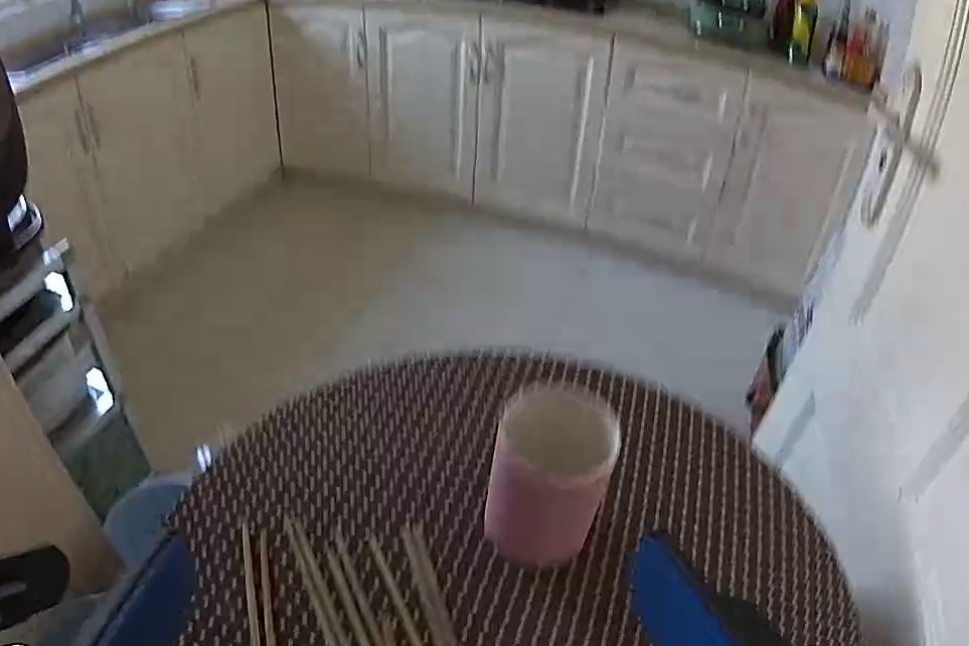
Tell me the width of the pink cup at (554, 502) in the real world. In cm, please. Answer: roughly 7.1 cm
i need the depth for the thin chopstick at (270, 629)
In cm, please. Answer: roughly 39.7 cm
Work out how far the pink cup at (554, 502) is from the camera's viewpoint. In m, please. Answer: roughly 0.359 m
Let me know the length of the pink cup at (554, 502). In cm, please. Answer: roughly 12.5 cm
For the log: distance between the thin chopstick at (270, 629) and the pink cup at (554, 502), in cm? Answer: roughly 21.3 cm
